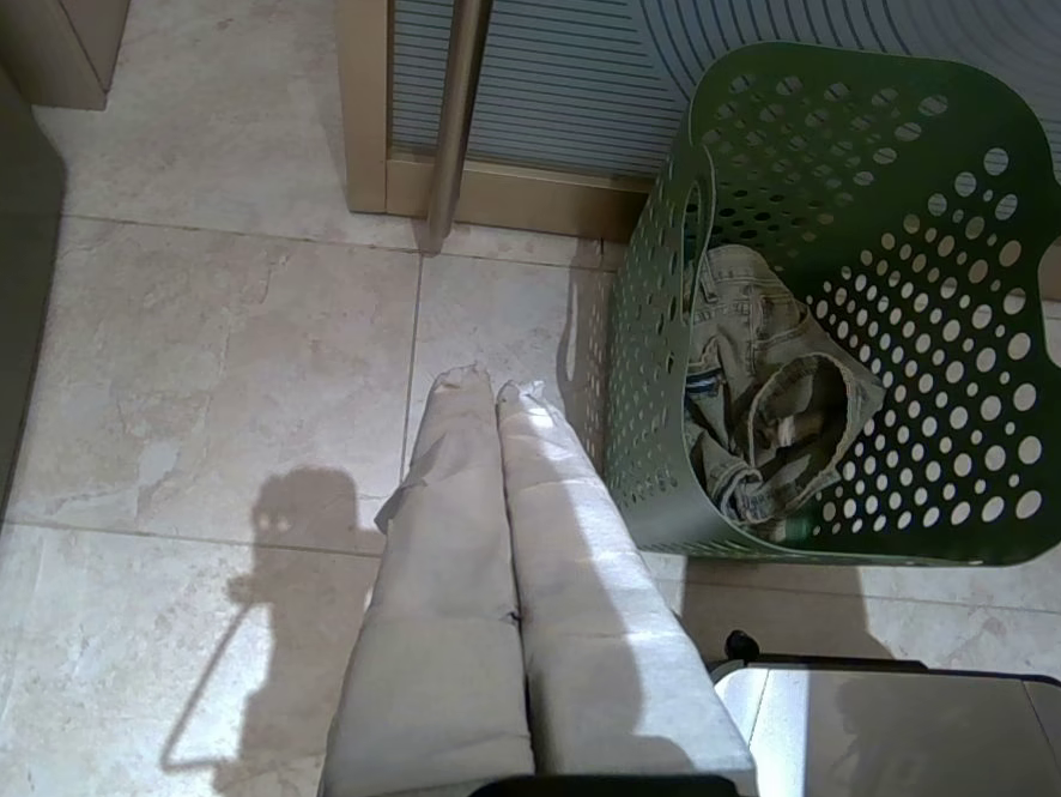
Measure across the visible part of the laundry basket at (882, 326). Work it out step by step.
Physical size ≈ 41.4 cm
Endpoints: (867, 562), (900, 58)
Size in the image = sqrt((900 - 867)^2 + (562 - 58)^2) = 505 px
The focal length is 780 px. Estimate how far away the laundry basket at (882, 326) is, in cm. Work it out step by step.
Distance = focal length * physical size / size in the image = 780 * 41.4 / 505 = 63.9 cm
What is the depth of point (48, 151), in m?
0.803
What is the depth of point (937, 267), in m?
0.669
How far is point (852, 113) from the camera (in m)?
0.648
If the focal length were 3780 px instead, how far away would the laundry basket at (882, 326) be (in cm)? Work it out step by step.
Distance = focal length * physical size / size in the image = 3780 * 41.4 / 505 = 309.9 cm
